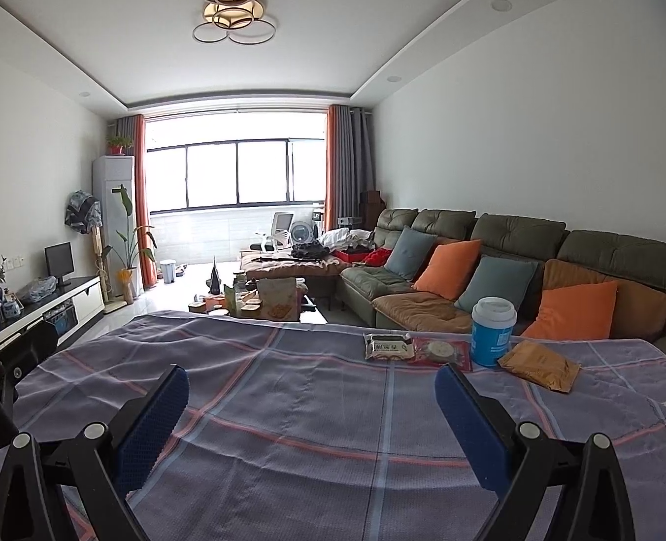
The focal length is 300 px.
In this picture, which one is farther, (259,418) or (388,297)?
(388,297)

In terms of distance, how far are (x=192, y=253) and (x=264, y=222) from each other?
4.230ft

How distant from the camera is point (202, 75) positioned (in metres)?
2.348

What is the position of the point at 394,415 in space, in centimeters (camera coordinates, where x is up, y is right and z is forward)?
(-13.6, 6.0, 26.0)

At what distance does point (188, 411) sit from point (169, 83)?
3.342 metres

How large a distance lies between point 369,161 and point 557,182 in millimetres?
2741

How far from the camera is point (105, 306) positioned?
7.977 ft

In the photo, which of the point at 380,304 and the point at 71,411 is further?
the point at 380,304

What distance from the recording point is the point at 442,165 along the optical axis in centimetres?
241.8

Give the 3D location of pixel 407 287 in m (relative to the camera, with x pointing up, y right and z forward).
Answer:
(-0.108, 0.482, 1.927)

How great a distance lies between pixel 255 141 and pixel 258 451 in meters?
5.094

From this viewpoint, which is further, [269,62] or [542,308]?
[269,62]

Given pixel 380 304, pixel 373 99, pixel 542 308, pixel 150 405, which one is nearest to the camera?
pixel 150 405

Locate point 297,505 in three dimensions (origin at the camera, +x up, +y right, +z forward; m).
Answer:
(-0.158, -0.021, 0.158)

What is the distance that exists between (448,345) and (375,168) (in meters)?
3.677

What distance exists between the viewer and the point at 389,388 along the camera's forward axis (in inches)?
12.02

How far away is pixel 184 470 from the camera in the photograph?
0.569ft

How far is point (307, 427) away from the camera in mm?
243

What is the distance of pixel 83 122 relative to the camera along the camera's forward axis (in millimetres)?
2219

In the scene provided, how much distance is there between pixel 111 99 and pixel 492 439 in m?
3.768

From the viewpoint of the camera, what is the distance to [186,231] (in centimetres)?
442.7

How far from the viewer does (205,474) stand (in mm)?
175

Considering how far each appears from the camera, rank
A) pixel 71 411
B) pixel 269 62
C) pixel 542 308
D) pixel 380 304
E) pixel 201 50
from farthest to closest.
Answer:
pixel 269 62 > pixel 201 50 > pixel 380 304 > pixel 542 308 > pixel 71 411
